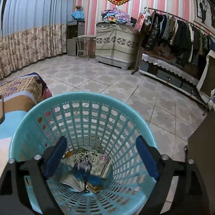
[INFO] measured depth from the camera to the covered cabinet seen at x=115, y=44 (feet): 5.3
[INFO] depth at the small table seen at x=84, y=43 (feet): 7.3
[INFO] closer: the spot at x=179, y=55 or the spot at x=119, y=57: spot at x=179, y=55
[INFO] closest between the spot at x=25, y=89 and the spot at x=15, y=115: spot at x=15, y=115
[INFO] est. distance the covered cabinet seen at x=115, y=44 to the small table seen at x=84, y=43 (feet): 3.6
